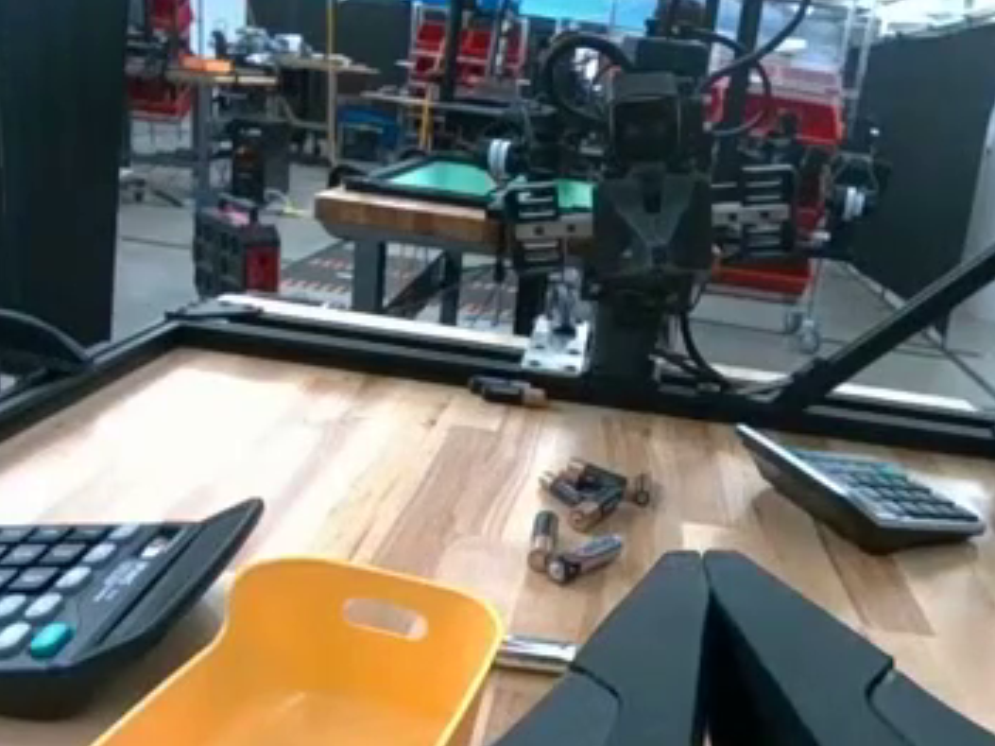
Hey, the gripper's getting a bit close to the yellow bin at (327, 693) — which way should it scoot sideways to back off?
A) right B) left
A) right
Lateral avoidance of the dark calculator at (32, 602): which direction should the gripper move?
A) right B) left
A) right
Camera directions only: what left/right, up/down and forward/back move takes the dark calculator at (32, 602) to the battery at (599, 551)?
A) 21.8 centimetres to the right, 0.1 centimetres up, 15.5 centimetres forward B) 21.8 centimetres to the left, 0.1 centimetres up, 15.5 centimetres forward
A) 21.8 centimetres to the right, 0.1 centimetres up, 15.5 centimetres forward
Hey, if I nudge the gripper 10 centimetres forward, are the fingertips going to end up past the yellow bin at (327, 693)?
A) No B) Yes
A) No
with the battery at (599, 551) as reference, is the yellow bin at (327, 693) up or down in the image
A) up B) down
B) down
